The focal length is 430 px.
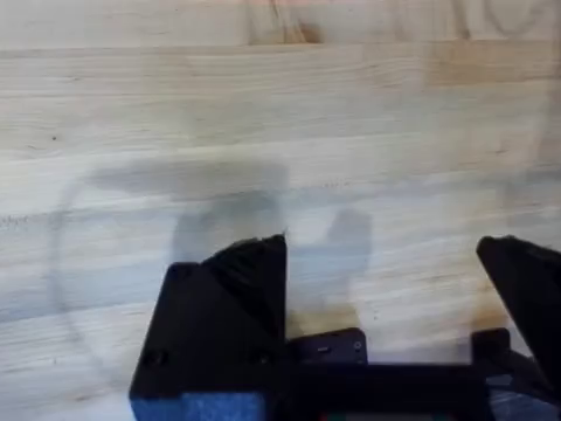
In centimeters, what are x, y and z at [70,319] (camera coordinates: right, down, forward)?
(-18.7, 9.7, 38.1)

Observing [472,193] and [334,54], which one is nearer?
[334,54]

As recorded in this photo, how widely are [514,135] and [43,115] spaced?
1.549 ft

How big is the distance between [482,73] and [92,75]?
389 millimetres

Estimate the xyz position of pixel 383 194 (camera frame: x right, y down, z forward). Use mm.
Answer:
(107, -16, 439)

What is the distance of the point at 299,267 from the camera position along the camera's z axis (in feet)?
1.390

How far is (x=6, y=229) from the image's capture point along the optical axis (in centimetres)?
36.6

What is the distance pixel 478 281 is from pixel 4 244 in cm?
46.9

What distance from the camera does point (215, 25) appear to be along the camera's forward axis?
394 millimetres

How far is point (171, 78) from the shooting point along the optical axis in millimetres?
389

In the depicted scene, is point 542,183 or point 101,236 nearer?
point 101,236

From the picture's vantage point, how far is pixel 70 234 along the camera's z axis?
37.7cm

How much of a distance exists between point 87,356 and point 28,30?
28.6cm

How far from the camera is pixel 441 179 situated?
451 millimetres

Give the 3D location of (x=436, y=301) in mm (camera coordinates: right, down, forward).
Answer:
(169, 98, 458)

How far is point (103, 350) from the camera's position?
38.8cm

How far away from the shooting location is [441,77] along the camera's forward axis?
445mm

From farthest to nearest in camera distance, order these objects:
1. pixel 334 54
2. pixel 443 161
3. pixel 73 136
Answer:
pixel 443 161 → pixel 334 54 → pixel 73 136

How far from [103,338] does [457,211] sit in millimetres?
377

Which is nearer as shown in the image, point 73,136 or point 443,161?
point 73,136

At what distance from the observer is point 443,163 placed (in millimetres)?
451

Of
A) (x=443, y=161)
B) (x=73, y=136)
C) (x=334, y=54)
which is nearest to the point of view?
(x=73, y=136)

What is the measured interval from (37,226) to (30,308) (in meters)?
0.072
